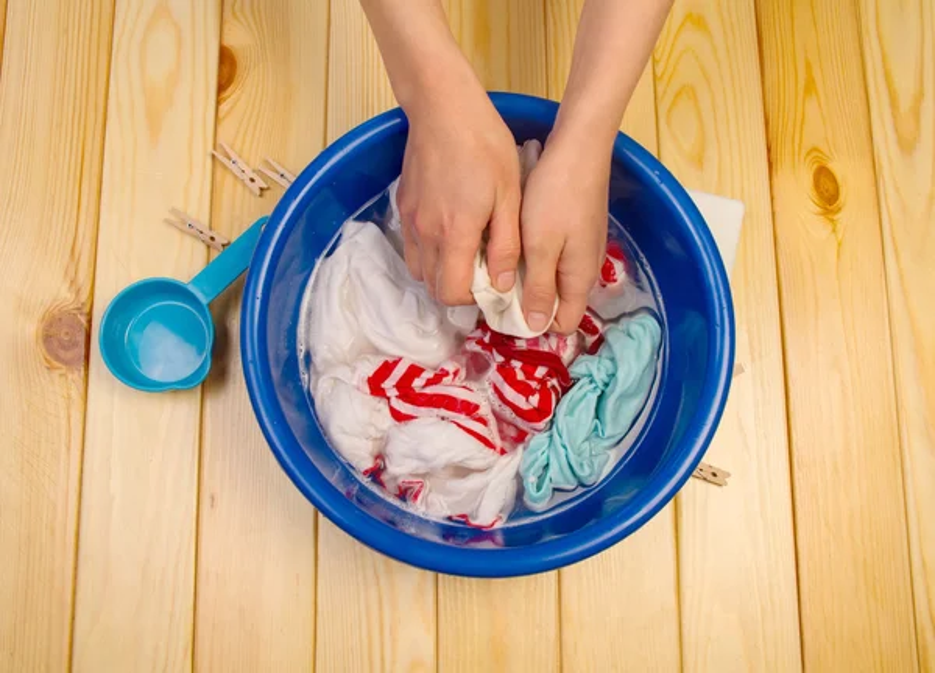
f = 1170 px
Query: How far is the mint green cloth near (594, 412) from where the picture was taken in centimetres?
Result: around 91.8 centimetres
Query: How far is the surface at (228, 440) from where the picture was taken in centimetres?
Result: around 96.5 centimetres
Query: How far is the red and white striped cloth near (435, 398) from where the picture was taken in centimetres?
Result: around 91.4 centimetres
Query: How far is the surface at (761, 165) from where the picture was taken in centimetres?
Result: around 101.8 centimetres
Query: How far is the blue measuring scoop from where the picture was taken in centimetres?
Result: around 96.8 centimetres
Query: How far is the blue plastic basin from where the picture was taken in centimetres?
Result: around 89.1 centimetres
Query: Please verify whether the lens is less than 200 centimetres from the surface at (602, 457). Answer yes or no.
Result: yes
